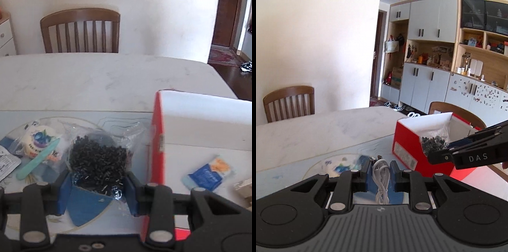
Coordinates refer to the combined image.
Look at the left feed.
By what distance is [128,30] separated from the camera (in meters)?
1.22

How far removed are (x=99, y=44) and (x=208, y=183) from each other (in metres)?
1.12

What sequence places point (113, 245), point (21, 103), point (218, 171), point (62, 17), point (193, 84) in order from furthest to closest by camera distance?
1. point (62, 17)
2. point (193, 84)
3. point (21, 103)
4. point (218, 171)
5. point (113, 245)

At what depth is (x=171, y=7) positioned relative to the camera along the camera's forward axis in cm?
111.8

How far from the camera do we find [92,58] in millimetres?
634

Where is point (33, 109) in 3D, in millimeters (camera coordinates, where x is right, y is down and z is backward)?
(-202, -36, -440)

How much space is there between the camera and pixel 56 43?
1.16 meters

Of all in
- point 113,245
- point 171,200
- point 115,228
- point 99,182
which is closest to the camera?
point 113,245

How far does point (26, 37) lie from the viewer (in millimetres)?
1198

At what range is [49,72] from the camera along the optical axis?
0.56 meters

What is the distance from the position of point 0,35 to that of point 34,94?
835mm

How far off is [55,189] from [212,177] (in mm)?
279

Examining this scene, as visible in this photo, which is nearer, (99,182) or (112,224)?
(99,182)

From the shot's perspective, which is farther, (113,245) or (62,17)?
(62,17)

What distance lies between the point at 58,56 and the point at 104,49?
65.3cm

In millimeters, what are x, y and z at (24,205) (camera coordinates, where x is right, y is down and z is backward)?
(-39, 31, -73)

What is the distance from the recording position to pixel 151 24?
1.19 meters

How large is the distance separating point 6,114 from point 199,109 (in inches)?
15.64

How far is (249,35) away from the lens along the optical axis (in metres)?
2.43

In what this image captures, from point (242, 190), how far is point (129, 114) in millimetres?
266

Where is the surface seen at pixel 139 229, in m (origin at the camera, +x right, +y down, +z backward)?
(0.021, 0.139, -0.266)

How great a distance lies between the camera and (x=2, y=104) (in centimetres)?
44.9

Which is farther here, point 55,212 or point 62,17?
point 62,17
